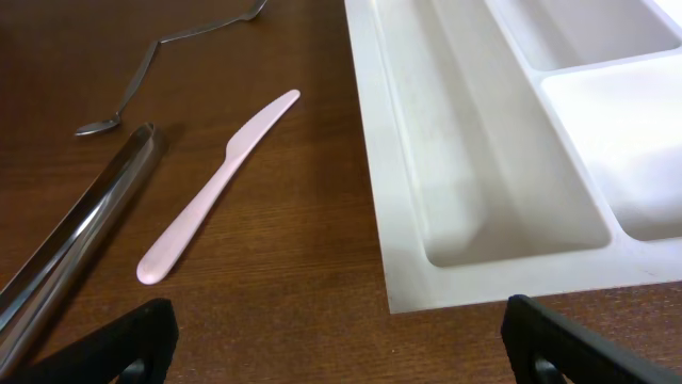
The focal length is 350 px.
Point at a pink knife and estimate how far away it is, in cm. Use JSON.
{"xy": [155, 266], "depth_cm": 21.5}
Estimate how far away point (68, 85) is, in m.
0.340
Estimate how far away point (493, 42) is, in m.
0.220
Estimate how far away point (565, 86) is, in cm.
18.6
